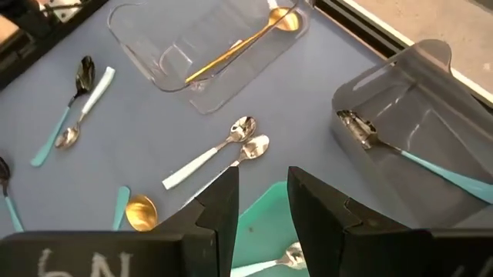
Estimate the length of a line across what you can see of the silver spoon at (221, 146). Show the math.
True span ≈ 15.2 cm
Edges: (169, 188), (254, 120)
Apparent span = √((254 - 169)² + (188 - 120)²) = 109 px
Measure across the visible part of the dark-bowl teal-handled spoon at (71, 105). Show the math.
True span ≈ 19.0 cm
Edges: (41, 165), (93, 62)
Apparent span = √((93 - 41)² + (165 - 62)²) = 115 px
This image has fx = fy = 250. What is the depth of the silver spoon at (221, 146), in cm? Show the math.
Depth = focal length × true span / apparent span = 250 × 15.2 / 109 = 34.9 cm
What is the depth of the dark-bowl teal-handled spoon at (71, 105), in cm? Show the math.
Depth = focal length × true span / apparent span = 250 × 19.0 / 115 = 41.3 cm
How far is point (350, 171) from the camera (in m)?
0.320
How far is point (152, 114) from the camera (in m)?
0.394
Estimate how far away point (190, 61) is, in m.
0.407
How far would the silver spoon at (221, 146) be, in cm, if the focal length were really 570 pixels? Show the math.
Depth = focal length × true span / apparent span = 570 × 15.2 / 109 = 79.5 cm
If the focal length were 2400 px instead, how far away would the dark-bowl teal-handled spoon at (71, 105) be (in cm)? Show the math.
Depth = focal length × true span / apparent span = 2400 × 19.0 / 115 = 396.5 cm
